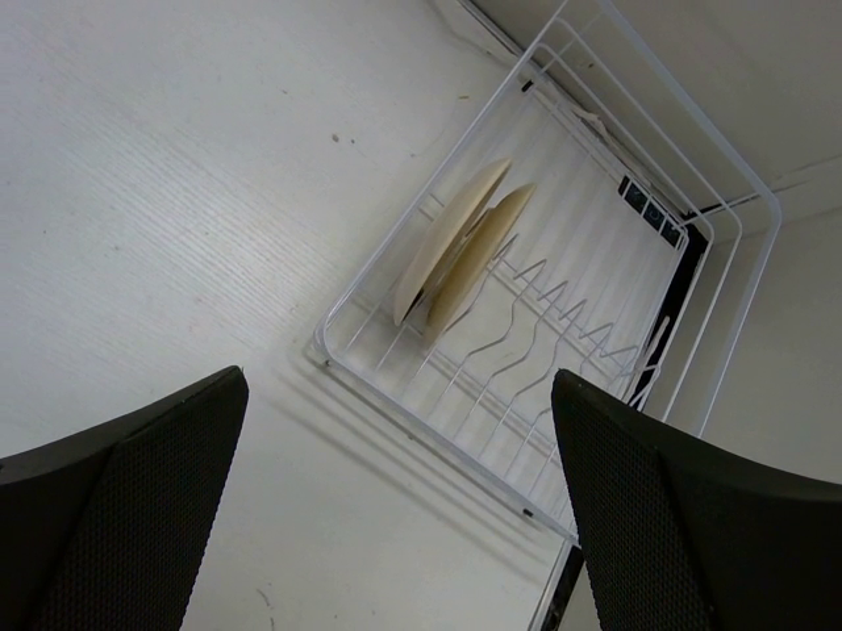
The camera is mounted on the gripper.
Prompt: To get my fingers lined up with the dish rack at (x=571, y=292), which way and how far do I move sideways? In millimeters, please.
Response: right: 161

Prompt: Find the left/right offset of the beige plate at (x=445, y=235) relative to the tips of the gripper. In millimeters, please.
Response: right: 20

Prompt: how far forward along the approach axis is the dish rack at (x=571, y=292) relative to the finger tips
In millimeters, please. Number only.
Response: 284

Prompt: 120 millimetres forward along the gripper axis — would that still leave it short of the beige plate at (x=445, y=235)?
Response: yes

